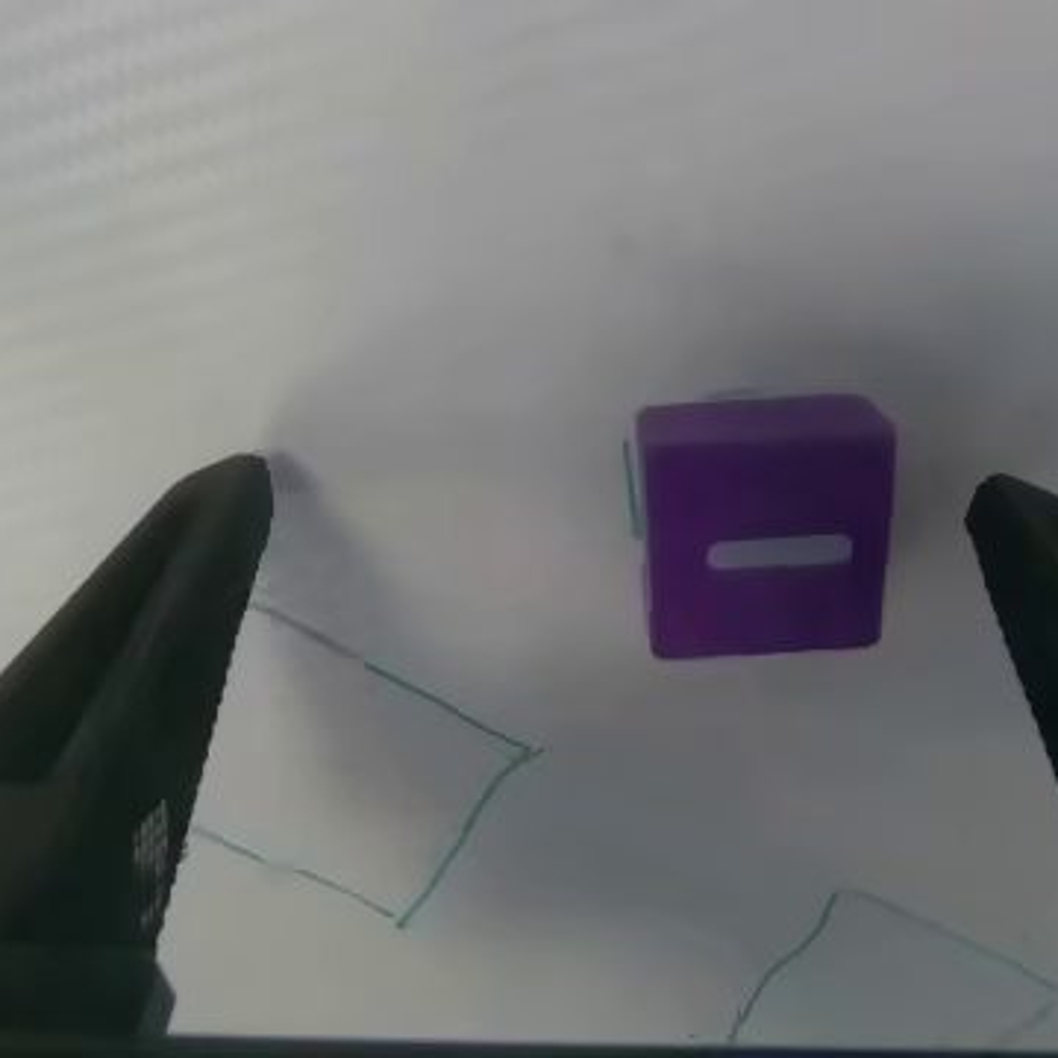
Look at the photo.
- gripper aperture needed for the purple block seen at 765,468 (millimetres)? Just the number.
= 29
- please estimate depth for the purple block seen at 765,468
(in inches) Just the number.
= 4.4
